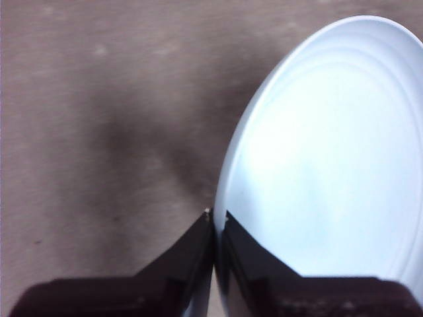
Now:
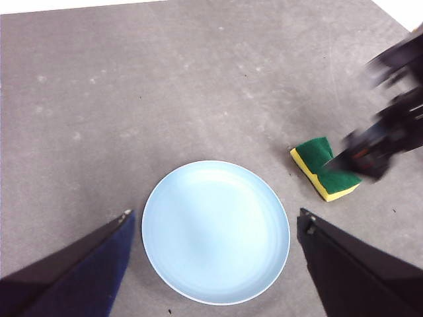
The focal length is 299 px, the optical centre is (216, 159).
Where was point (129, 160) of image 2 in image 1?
[167, 86]
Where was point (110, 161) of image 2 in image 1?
[143, 87]
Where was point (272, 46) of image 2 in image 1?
out of view
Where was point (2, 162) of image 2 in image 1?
[8, 83]
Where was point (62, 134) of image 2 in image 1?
[81, 46]
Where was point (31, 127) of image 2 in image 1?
[40, 36]
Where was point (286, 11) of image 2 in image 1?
out of view
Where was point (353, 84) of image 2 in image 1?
out of view
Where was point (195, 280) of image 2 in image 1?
hidden
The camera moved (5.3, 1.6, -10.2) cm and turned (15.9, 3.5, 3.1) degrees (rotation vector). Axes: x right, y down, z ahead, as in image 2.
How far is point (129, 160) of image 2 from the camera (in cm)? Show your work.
In image 1: (167, 86)
Lens distortion: small
Without the rotation = (167, 86) rotated by (-15.9, -3.5, -3.1) degrees = (148, 173)
Parallax in x = 148 - 129 = 19 px
Pixels from centre = 148 - 216 = -68 px
Depth = (focal length · move right - pixels from centre · move ahead) / parallax = (299 · 5.3 - (-68) · (-10.2)) / 19 = (1584.7 - 693.6) / 19 = 891.1 / 19 = 46.9 cm
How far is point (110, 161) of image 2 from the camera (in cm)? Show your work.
In image 1: (143, 87)
Lens distortion: small
Without the rotation = (143, 87) rotated by (-15.9, -3.5, -3.1) degrees = (124, 175)
Parallax in x = 124 - 110 = 14 px
Pixels from centre = 124 - 216 = -92 px
Depth = (focal length · move right - pixels from centre · move ahead) / parallax = (299 · 5.3 - (-92) · (-10.2)) / 14 = (1584.7 - 938.4) / 14 = 646.3 / 14 = 46.2 cm
